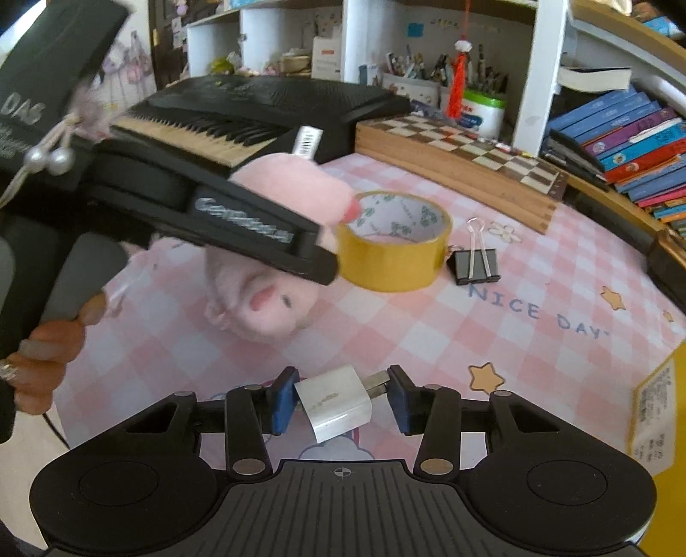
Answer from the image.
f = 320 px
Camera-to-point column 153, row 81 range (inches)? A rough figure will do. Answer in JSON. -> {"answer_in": 61}
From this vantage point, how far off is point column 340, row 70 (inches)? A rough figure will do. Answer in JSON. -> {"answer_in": 23}
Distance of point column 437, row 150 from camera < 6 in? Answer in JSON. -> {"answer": false}
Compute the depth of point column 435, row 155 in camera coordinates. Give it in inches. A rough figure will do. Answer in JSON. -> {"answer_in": 14}
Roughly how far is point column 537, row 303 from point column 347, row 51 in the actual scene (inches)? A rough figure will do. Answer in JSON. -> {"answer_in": 25}
